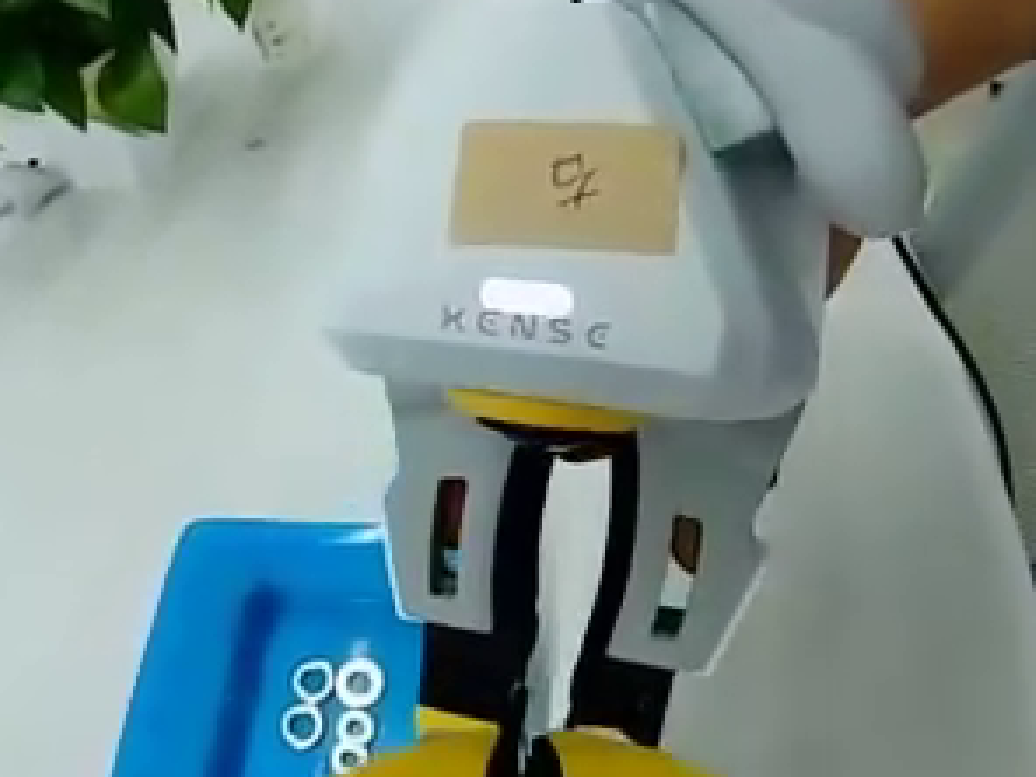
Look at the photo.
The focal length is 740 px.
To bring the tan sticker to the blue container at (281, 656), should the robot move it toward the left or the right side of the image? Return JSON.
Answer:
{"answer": "left"}
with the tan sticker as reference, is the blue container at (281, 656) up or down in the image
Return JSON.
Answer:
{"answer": "down"}
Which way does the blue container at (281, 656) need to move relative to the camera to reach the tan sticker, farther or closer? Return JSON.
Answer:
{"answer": "closer"}
